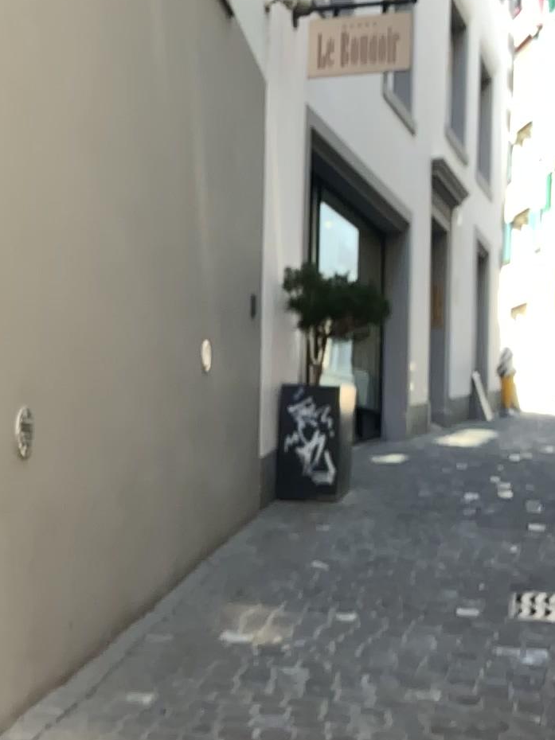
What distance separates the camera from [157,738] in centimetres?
358

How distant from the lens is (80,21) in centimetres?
437

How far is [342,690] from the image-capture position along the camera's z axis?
4107 mm

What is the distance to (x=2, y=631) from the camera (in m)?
3.60

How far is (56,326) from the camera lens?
4.12 m

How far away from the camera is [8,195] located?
12.0ft

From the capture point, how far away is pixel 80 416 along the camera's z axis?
4400mm
